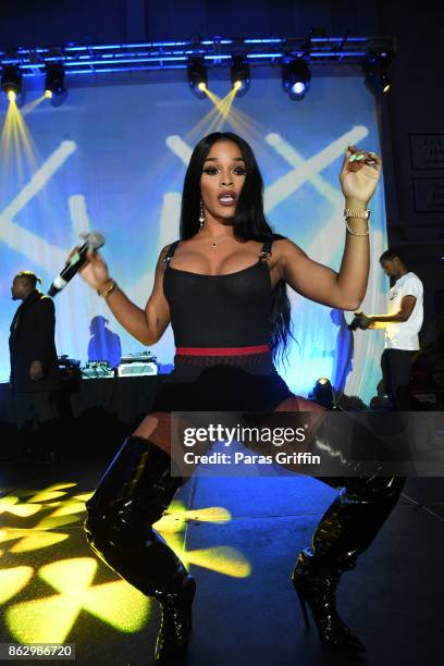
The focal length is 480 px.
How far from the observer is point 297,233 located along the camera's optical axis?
673cm

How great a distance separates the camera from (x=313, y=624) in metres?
1.61

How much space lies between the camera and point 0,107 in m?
6.71

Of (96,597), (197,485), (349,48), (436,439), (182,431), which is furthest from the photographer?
(349,48)

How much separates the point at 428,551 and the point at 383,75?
630cm

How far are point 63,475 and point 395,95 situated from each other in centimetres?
676

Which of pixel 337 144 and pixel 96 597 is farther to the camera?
pixel 337 144

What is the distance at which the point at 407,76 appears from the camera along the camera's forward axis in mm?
7098

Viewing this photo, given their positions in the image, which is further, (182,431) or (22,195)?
(22,195)

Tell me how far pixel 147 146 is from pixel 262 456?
6002mm

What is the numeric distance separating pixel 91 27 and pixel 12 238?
3.29 metres

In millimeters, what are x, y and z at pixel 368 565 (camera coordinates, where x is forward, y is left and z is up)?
(2025, -613, -972)

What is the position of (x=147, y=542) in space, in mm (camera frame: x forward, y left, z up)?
(1356, 209, -587)

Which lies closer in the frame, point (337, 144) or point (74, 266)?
point (74, 266)

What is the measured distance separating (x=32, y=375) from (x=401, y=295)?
3.23m

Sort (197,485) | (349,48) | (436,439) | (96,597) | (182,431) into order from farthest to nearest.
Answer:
(349,48), (436,439), (197,485), (96,597), (182,431)

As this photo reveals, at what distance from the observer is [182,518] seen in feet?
8.96

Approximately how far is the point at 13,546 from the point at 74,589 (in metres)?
0.68

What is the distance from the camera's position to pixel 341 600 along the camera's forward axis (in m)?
1.74

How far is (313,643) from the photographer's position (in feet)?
4.87

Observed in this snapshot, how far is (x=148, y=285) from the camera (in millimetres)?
6613

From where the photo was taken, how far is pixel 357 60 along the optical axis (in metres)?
6.77

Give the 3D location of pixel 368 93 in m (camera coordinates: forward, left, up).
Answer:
(6.88, -2.08, 3.41)
